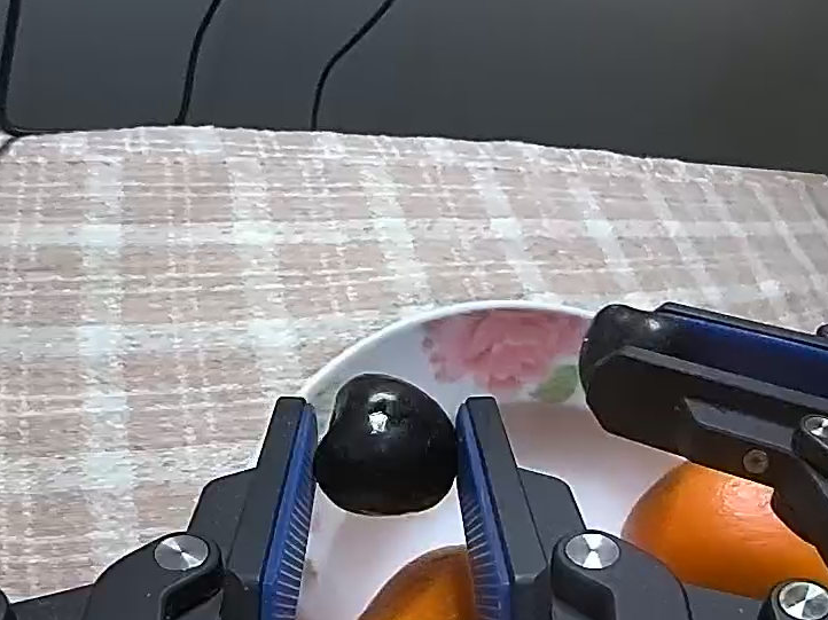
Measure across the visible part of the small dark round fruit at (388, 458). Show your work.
Actual size: about 2.3 cm
Endpoints: (367, 516), (415, 385)
Size in pixels = sqrt((415 - 367)^2 + (516 - 385)^2) = 140 px
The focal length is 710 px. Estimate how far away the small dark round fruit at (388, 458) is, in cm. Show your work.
Depth = focal length * actual size / size in pixels = 710 * 2.3 / 140 = 11.7 cm
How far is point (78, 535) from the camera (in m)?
0.143
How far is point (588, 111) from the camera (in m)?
0.488
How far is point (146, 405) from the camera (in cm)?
17.2
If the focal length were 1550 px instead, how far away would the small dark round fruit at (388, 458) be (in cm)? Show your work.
Depth = focal length * actual size / size in pixels = 1550 * 2.3 / 140 = 25.5 cm
